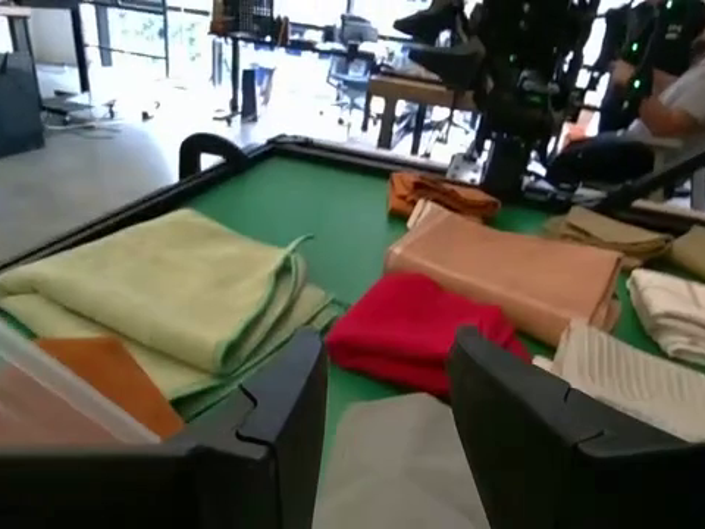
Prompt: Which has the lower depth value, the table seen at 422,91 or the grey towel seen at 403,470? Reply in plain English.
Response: Closer: the grey towel

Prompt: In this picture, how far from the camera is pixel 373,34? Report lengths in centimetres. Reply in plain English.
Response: It's about 390 cm away.

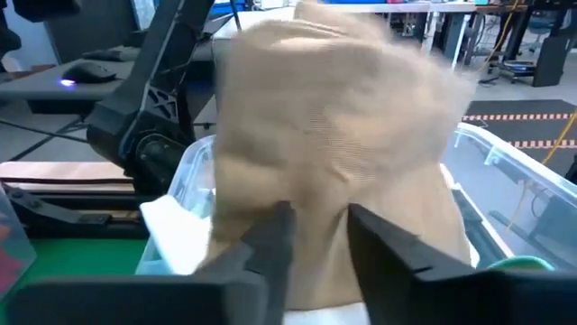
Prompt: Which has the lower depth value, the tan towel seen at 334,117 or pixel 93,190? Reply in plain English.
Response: Closer: the tan towel seen at 334,117

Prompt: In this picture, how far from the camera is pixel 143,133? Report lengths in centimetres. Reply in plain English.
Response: It's about 29 cm away.

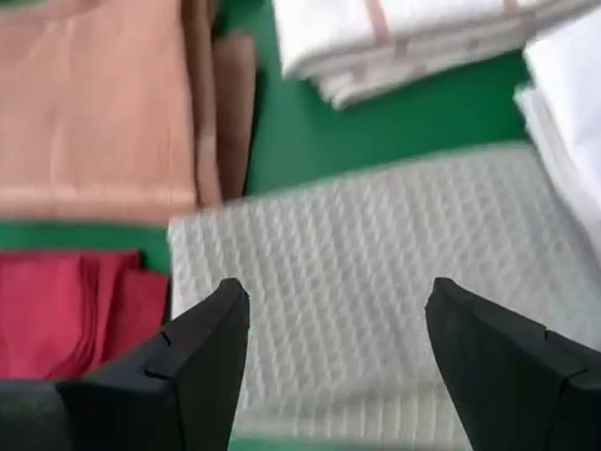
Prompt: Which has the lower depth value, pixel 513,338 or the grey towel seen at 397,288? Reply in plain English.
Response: Closer: pixel 513,338

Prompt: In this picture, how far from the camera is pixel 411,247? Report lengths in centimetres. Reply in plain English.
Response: It's about 19 cm away.

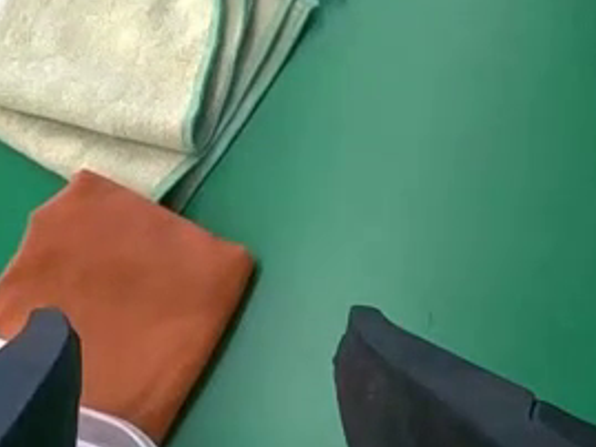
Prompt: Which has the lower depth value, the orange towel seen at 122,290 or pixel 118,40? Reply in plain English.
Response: Closer: the orange towel seen at 122,290

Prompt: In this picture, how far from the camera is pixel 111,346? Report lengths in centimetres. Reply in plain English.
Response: It's about 37 cm away.

